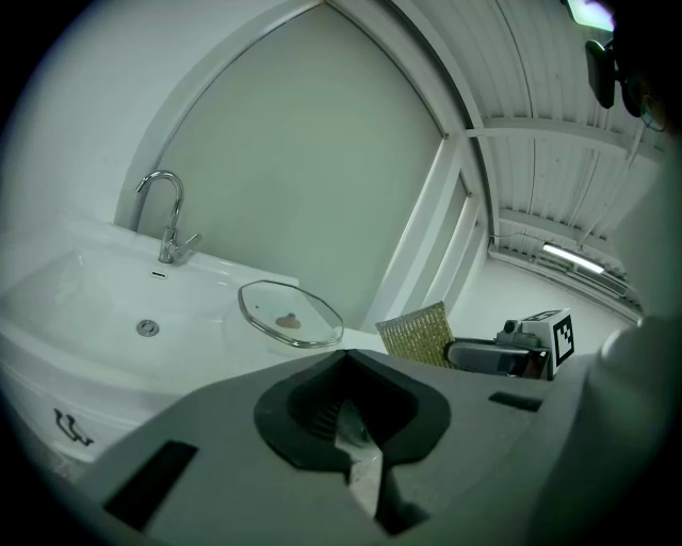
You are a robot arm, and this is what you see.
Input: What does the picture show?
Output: A wide-angle view from a gripper shows a white washbasin with a chrome tap, a clear glass dish on the counter, a gold-green mesh cloth and a second device bearing a black-and-white marker.
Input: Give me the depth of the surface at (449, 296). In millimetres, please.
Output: 2587 mm.
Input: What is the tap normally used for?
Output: It is used to turn the flow of water into the basin on and off.
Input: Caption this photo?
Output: A gripper's fisheye view of a white sink and a clear glass dish.
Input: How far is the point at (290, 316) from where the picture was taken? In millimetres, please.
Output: 454 mm.
